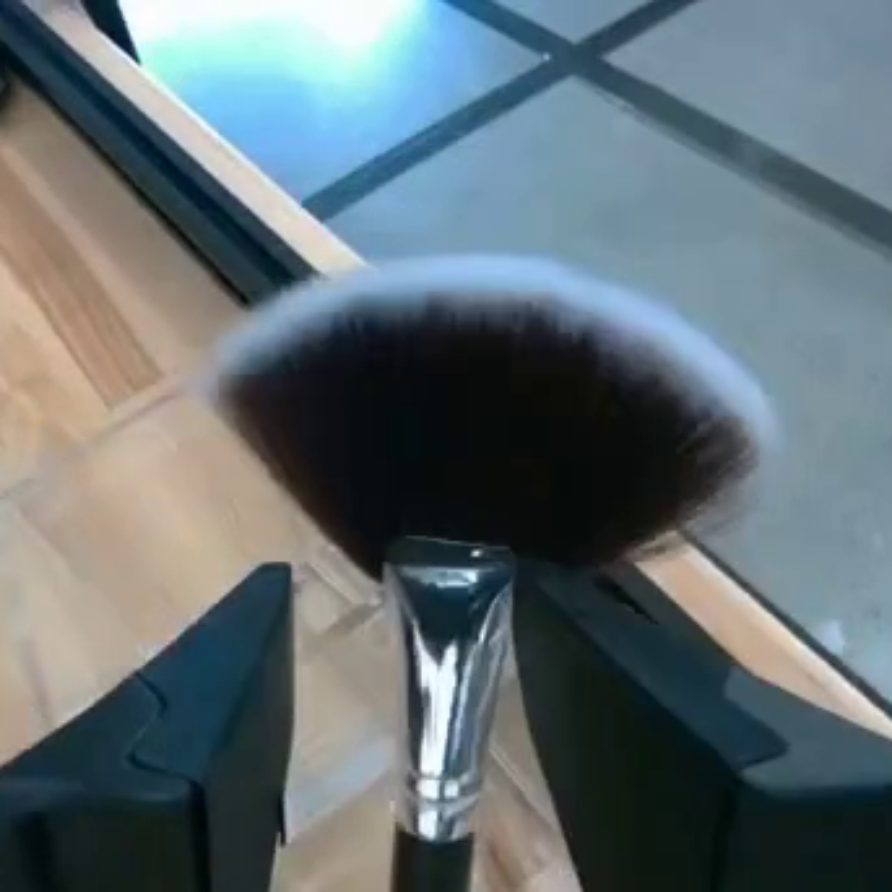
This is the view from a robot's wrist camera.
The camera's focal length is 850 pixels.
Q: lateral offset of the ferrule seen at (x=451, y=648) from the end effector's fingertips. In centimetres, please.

0.4 cm right

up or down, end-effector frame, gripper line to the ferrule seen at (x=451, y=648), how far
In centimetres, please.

0.4 cm down

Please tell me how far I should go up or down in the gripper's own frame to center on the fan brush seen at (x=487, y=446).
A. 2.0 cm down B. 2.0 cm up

B.

